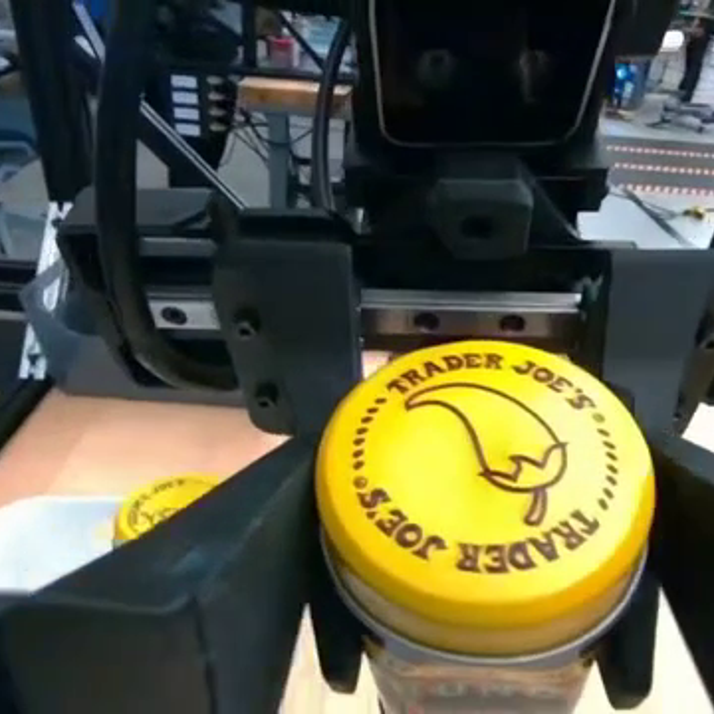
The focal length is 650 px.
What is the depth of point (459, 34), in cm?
12.7
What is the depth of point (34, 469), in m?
0.426
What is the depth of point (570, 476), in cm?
8.6
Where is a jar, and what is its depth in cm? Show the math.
Pixel: (482, 486)
Edges: (320, 527), (651, 527)
Apparent size = 651 − 320 = 331 px
True size ≈ 4.3 cm
Distance from the camera = focal length × true size / apparent size = 650 × 4.3 / 331 = 8.4 cm
